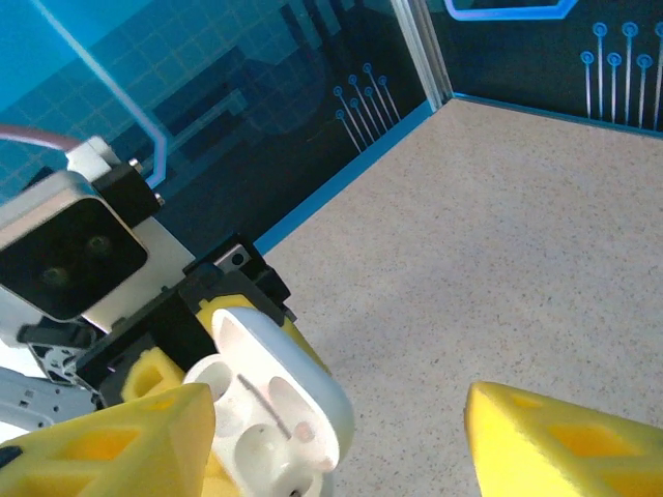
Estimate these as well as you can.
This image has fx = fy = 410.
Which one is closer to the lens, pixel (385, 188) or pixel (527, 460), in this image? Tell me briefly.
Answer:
Depth-wise, of pixel (385, 188) and pixel (527, 460), the nearer is pixel (527, 460).
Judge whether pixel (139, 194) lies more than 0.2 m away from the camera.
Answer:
no
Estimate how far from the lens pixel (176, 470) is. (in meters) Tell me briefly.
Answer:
The camera is separated from pixel (176, 470) by 0.073 m.
